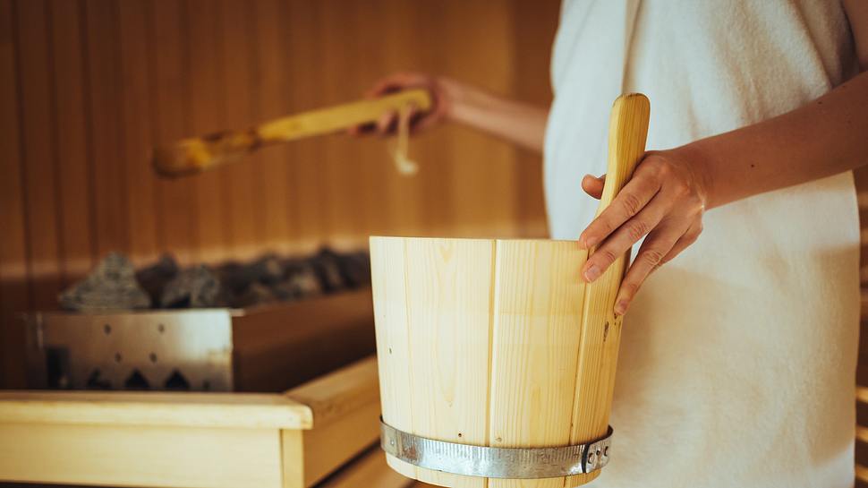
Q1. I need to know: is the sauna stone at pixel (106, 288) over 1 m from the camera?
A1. yes

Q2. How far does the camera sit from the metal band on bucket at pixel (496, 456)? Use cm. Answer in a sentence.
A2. The metal band on bucket at pixel (496, 456) appears at a camera distance of 95.1 cm.

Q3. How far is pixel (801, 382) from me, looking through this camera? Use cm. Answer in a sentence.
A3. Looking through the camera, pixel (801, 382) is about 114.3 cm away.

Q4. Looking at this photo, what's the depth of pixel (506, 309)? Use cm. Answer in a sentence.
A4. Pixel (506, 309) appears at a camera distance of 93.3 cm.

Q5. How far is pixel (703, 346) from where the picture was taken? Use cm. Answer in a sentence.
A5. The distance from the camera to pixel (703, 346) is 114.7 cm.

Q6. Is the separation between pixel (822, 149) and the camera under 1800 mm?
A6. yes

